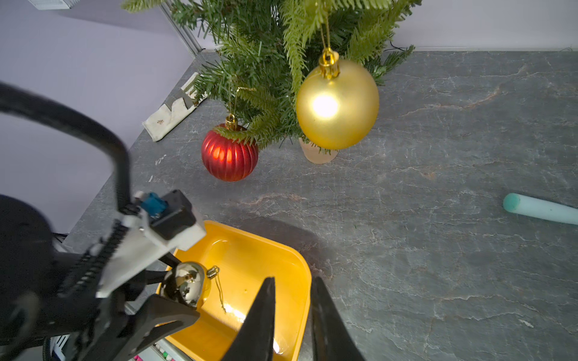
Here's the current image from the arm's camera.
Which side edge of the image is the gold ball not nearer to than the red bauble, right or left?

Left.

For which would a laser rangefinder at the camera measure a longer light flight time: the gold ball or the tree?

The tree.

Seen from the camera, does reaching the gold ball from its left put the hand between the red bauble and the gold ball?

Yes.

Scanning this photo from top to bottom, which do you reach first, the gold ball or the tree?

The tree.

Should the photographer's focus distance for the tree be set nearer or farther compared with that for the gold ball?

Farther.

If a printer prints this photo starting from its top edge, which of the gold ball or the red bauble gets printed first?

The gold ball.

